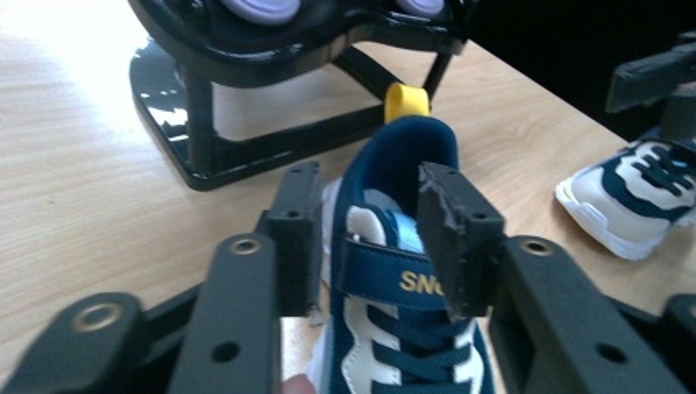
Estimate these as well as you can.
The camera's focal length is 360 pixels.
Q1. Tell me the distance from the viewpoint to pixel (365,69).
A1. Approximately 41.4 centimetres.

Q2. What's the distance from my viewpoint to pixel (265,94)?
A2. Approximately 34.9 centimetres.

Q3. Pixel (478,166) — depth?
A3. Approximately 35.8 centimetres.

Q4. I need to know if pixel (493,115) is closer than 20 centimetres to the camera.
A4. No.

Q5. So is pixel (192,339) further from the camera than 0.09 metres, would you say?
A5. No.

